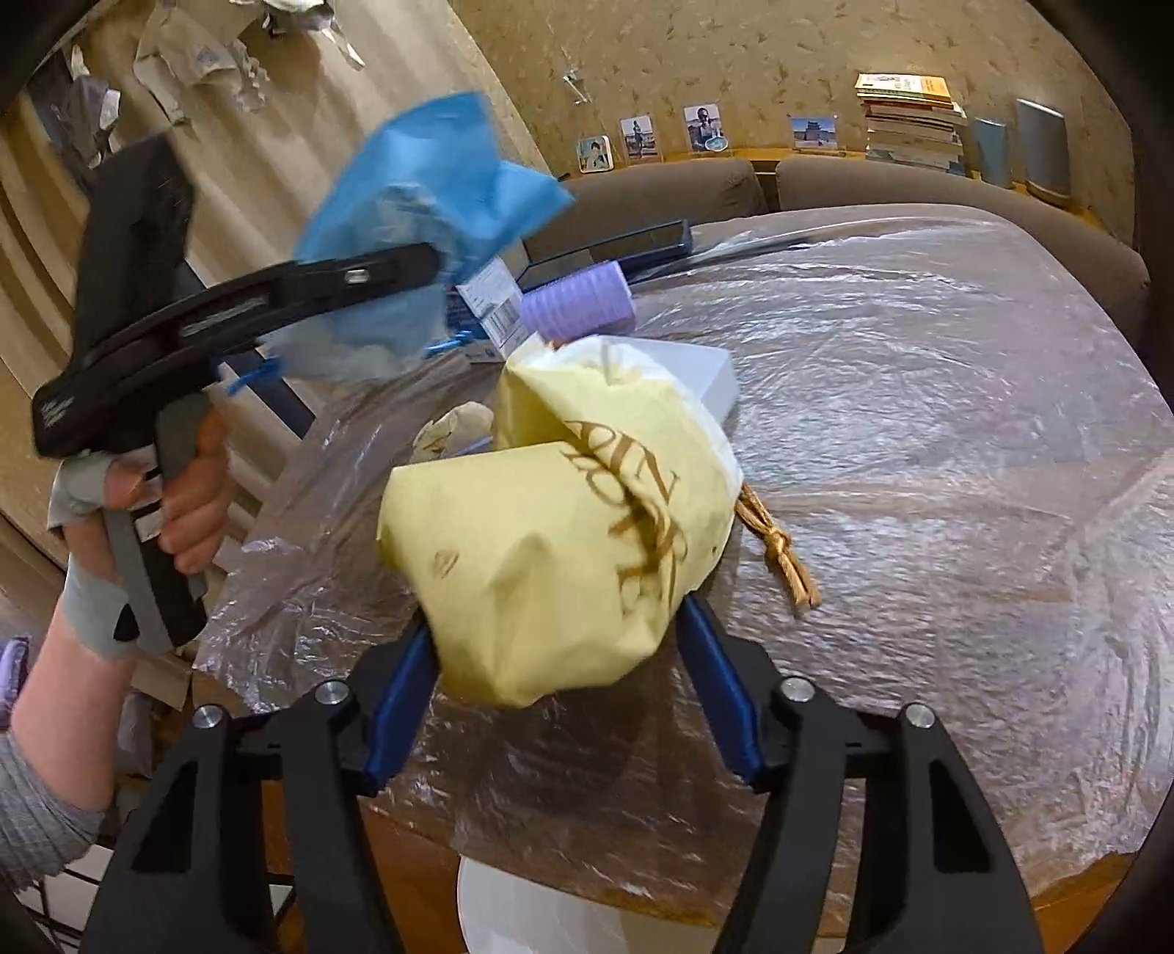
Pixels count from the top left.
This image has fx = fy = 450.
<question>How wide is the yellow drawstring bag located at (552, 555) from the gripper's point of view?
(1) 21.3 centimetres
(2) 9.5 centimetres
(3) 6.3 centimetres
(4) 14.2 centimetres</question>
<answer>3</answer>
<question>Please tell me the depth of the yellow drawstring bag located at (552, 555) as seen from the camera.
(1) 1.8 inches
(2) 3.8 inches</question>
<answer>2</answer>
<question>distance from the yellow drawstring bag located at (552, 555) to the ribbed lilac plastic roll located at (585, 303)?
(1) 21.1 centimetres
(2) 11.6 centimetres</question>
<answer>1</answer>
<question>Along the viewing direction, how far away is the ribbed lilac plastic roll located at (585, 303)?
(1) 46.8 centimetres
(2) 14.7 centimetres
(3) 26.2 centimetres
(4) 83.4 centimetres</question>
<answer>3</answer>
